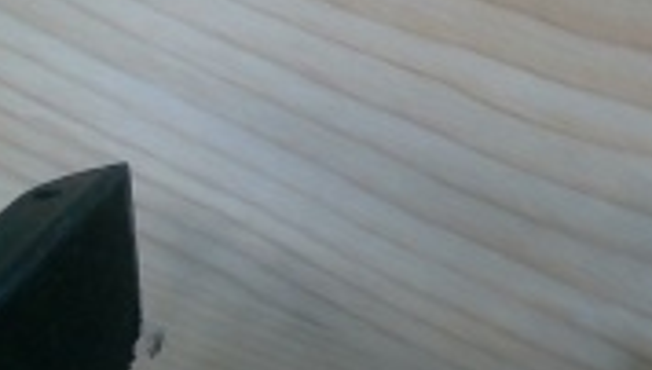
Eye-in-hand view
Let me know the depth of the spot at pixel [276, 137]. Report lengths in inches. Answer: 5.2
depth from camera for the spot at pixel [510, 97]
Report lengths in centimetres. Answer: 13.5
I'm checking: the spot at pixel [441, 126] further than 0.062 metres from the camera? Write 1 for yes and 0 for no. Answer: 1
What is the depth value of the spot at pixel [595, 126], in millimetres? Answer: 131
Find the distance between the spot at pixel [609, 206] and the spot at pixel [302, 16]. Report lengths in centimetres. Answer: 6.3
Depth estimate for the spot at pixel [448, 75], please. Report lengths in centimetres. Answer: 13.7
